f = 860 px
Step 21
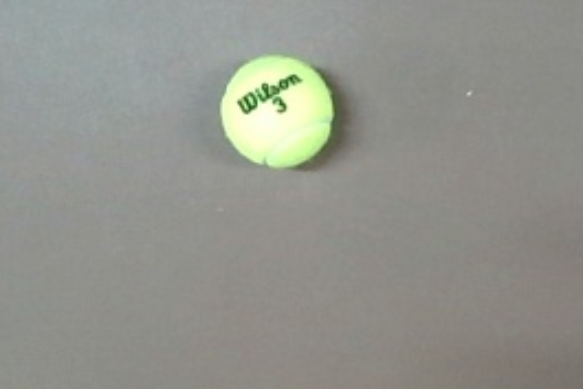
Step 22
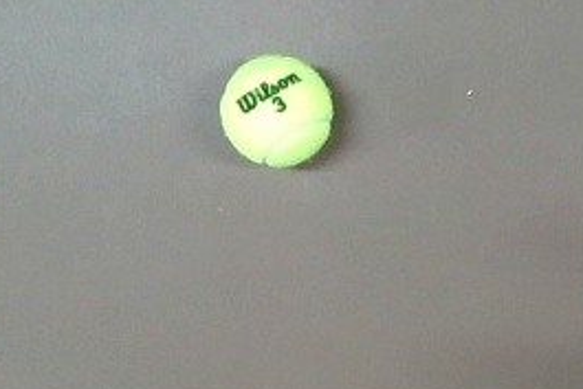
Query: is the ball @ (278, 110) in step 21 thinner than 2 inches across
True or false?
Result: false
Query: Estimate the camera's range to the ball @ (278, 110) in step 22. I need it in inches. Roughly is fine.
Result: 20 inches
